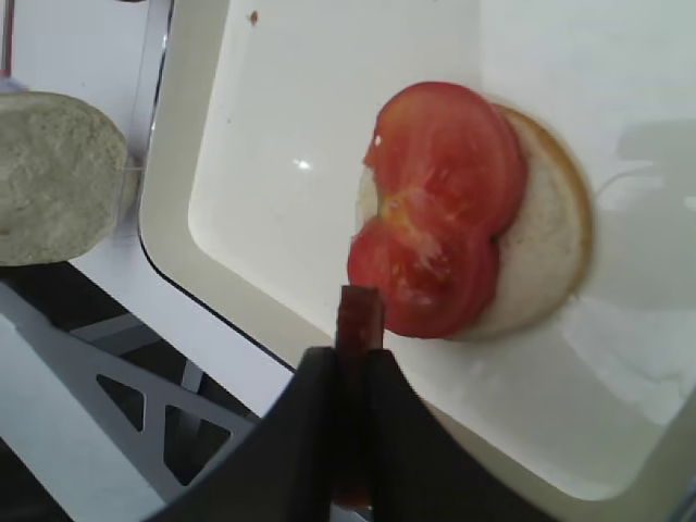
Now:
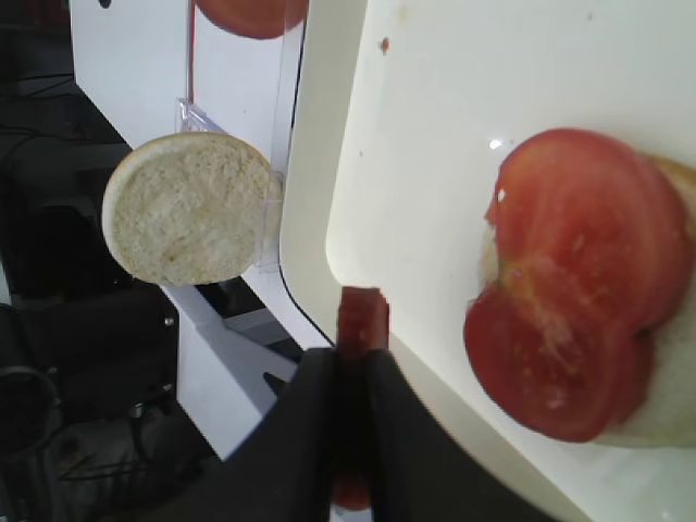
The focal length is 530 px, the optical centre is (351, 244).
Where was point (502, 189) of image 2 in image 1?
[379, 135]
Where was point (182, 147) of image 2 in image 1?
[26, 106]
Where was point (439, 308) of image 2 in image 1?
[313, 259]
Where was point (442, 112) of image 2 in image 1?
[313, 78]
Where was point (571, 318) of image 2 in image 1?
[440, 233]
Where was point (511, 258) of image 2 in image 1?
[389, 193]
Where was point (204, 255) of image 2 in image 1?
[45, 229]
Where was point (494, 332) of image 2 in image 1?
[374, 259]
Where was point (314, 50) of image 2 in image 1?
[184, 14]
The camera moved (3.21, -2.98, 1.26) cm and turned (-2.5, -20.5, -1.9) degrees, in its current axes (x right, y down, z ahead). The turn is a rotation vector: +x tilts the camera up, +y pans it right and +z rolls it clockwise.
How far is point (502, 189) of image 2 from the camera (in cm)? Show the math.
Same point in image 1: (379, 135)
Lens distortion: small
Corrected for the turn = (379, 135) rotated by (2.5, 20.5, 1.9) degrees = (588, 104)
Parallax in x = 588 - 502 = 86 px
Pixels from centre = 588 - 351 = 237 px
Depth = (focal length · move right - pixels from centre · move ahead) / parallax = (530 · 3.21 - 237 · 1.26) / 86 = (1701.3 - 298.62) / 86 = 1402.68 / 86 = 16.3 cm
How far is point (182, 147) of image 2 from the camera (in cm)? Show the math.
Same point in image 1: (26, 106)
Lens distortion: small
Corrected for the turn = (26, 106) rotated by (2.5, 20.5, 1.9) degrees = (250, 94)
Parallax in x = 250 - 182 = 68 px
Pixels from centre = 250 - 351 = -101 px
Depth = (focal length · move right - pixels from centre · move ahead) / parallax = (530 · 3.21 - (-101) · 1.26) / 68 = (1701.3 - (-127.26)) / 68 = 1828.56 / 68 = 26.9 cm
